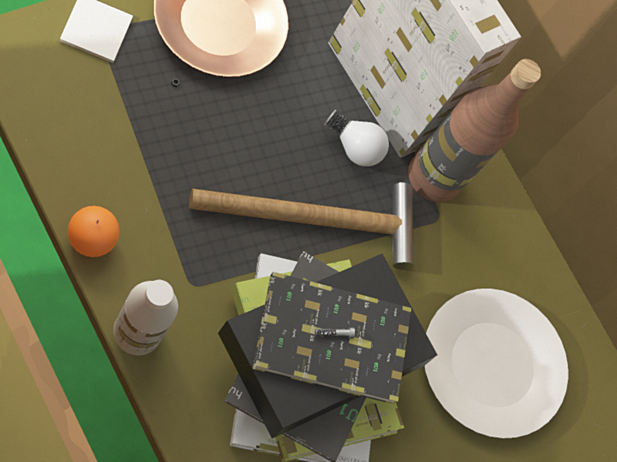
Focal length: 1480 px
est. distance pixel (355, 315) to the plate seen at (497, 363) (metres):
0.25
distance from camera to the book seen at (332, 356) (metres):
1.70
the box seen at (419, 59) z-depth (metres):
1.81
